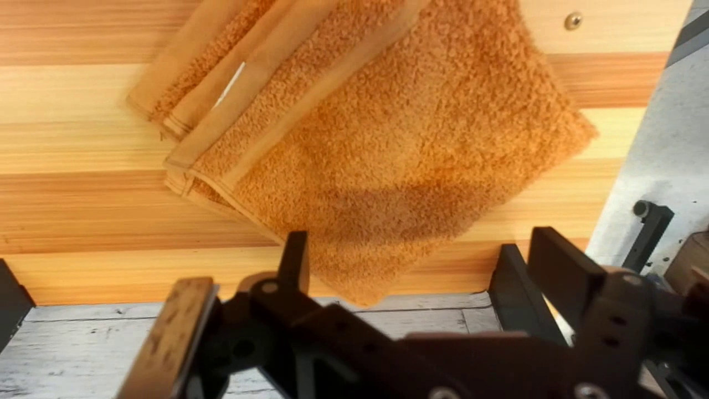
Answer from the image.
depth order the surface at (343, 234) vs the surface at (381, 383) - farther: The surface at (343, 234)
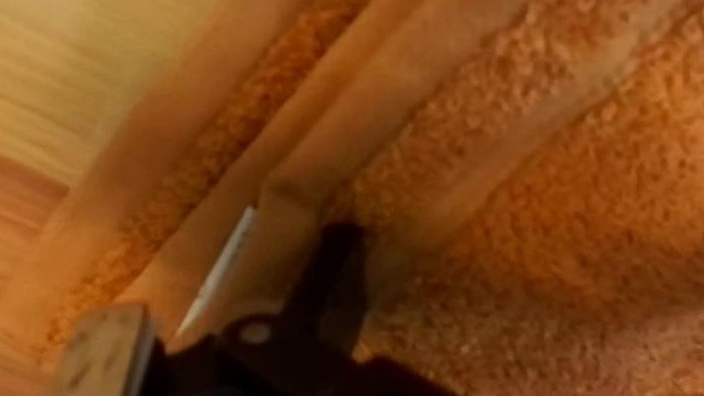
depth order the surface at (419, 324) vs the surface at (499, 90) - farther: The surface at (419, 324)
